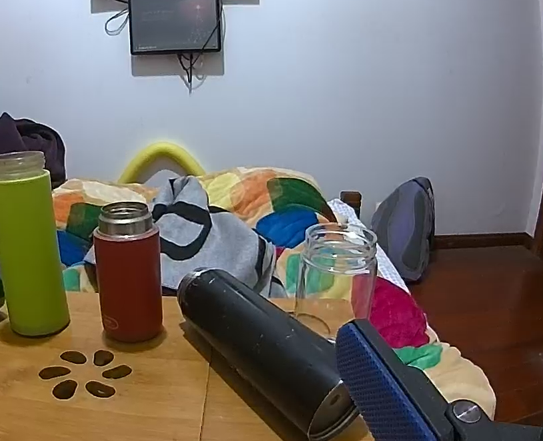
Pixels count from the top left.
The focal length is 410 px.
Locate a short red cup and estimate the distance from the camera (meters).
column 129, row 273, 0.35 m
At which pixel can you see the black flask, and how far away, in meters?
column 264, row 353, 0.29 m
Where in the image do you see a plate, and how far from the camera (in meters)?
Not visible
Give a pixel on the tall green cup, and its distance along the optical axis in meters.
column 27, row 246, 0.33 m
